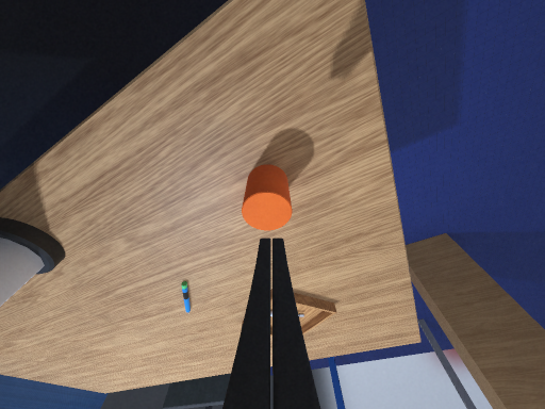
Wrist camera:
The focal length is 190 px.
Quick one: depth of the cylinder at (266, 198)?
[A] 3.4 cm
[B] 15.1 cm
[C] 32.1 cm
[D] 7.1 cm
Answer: B
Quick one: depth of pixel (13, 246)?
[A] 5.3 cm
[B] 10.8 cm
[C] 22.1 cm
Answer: C
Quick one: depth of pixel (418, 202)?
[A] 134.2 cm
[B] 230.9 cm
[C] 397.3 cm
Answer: A
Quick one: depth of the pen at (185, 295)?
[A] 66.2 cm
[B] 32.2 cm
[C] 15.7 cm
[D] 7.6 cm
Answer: B
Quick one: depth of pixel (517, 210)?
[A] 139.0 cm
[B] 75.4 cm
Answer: A
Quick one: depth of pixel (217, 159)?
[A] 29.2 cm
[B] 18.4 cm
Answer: B
